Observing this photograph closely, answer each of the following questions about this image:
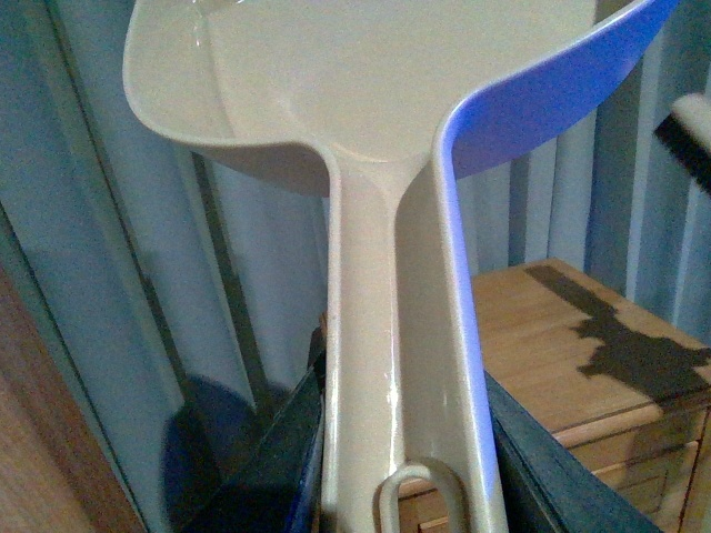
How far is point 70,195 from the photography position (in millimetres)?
657

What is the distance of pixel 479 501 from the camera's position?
0.216 ft

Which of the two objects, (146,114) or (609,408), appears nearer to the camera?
(146,114)

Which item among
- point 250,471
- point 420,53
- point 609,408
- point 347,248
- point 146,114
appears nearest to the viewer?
point 250,471

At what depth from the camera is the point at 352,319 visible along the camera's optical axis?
9.0cm

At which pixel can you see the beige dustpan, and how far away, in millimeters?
[367,79], 195 millimeters

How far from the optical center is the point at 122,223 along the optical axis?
69.6 cm

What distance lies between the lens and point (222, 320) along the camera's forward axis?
2.603ft

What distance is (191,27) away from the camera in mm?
214

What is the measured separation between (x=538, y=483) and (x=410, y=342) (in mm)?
36

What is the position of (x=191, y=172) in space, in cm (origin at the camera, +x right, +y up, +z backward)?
(-26.2, 15.9, -70.9)

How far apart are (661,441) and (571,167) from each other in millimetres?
500

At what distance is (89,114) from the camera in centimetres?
63.0

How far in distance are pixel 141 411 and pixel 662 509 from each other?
0.844 metres

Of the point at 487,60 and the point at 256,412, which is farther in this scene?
the point at 256,412

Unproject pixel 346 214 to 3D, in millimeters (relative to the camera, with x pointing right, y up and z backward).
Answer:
(-2, 13, -98)

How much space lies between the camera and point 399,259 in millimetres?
105

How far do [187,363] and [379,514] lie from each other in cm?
79.3
